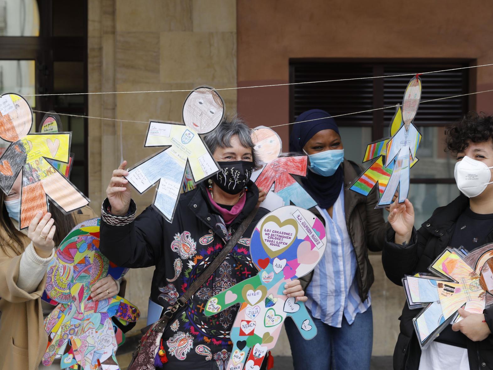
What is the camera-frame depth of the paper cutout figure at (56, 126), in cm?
238.1
